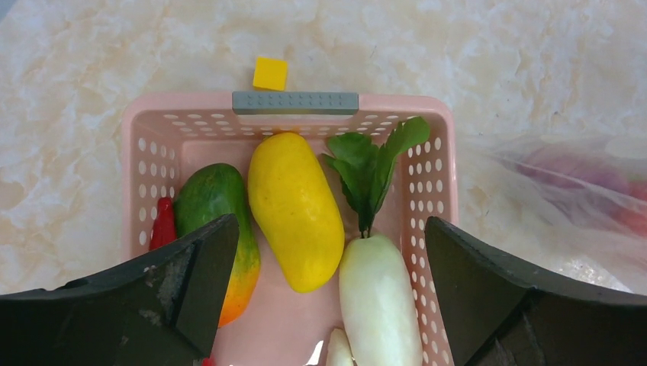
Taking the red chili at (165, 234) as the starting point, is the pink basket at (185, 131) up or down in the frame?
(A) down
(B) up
(B) up
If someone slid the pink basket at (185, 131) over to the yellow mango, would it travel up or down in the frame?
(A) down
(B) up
(A) down
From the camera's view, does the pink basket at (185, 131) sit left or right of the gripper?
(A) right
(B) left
(B) left
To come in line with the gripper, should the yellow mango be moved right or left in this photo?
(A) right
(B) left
(A) right
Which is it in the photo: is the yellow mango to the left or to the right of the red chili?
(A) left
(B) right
(B) right
